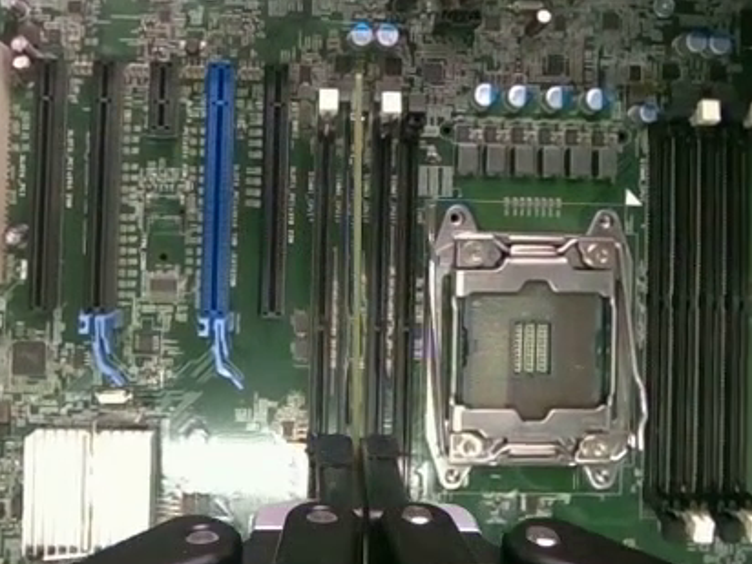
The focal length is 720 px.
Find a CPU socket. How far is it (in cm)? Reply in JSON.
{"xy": [533, 378], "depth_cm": 26.2}
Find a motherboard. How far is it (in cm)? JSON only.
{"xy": [238, 208], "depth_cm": 26.3}
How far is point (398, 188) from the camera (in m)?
0.264
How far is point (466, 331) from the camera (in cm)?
26.2
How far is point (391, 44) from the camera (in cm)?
25.9
